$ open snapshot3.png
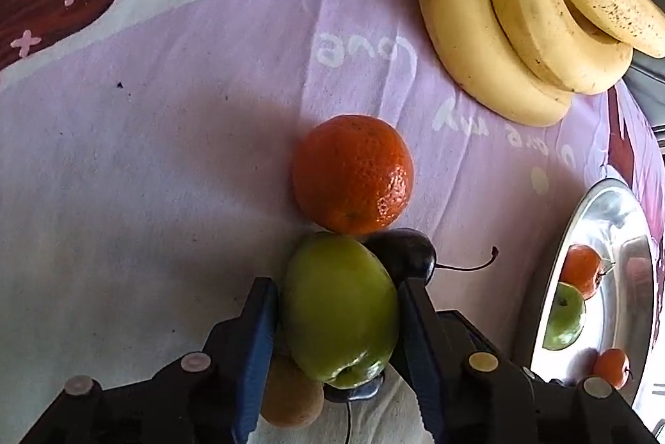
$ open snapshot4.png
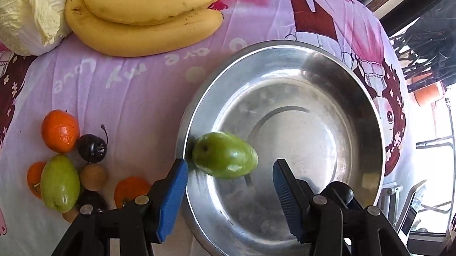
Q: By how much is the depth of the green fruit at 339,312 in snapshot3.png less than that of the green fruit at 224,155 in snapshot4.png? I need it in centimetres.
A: 2.9 centimetres
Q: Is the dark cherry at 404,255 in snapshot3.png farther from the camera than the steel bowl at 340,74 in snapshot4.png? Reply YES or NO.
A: NO
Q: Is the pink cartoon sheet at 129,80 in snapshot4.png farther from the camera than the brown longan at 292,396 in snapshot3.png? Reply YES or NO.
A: YES
